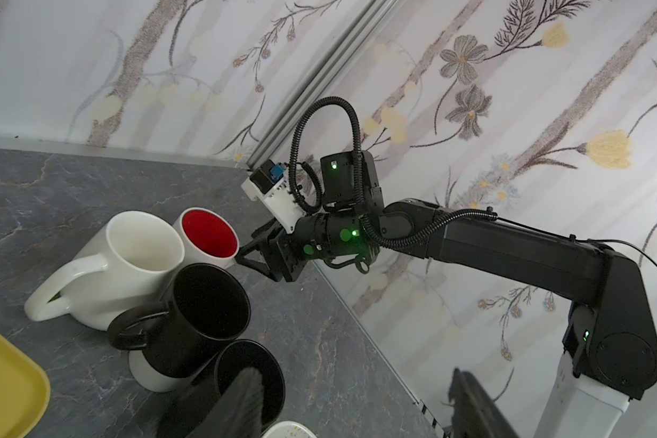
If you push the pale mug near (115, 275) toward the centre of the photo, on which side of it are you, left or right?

left

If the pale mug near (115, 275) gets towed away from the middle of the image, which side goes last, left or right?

right

